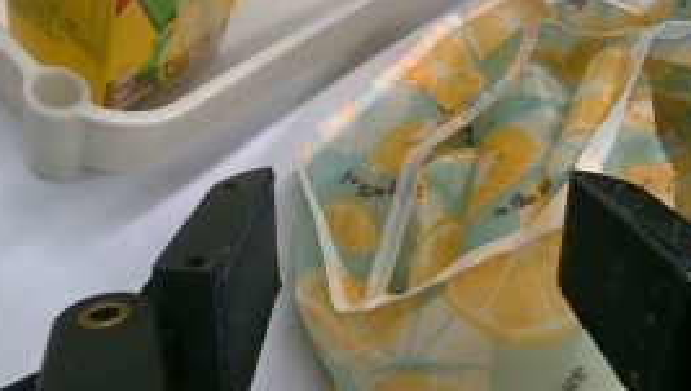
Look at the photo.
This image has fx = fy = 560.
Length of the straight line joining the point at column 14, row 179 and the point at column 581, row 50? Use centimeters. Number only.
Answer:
21.4
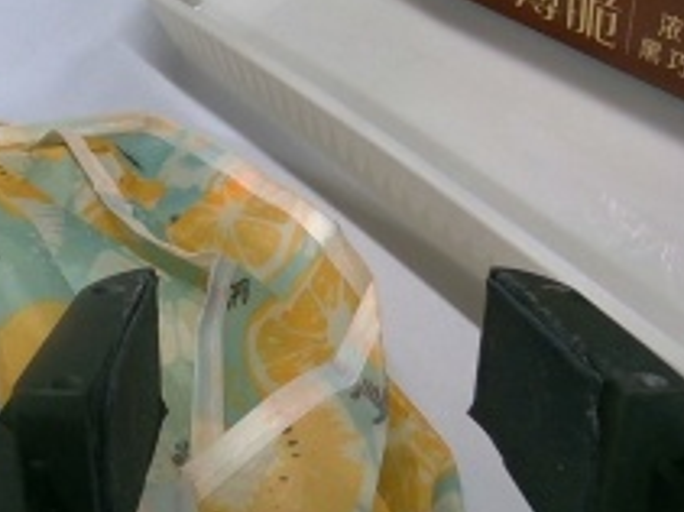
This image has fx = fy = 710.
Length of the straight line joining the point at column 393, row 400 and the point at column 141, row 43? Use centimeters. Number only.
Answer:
20.4
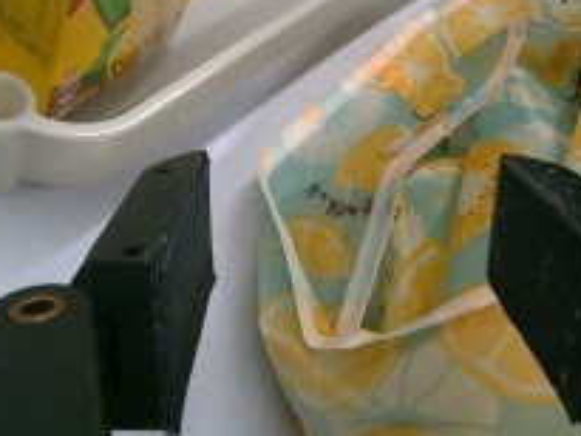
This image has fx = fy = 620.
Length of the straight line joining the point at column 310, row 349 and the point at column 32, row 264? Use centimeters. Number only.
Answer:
8.1
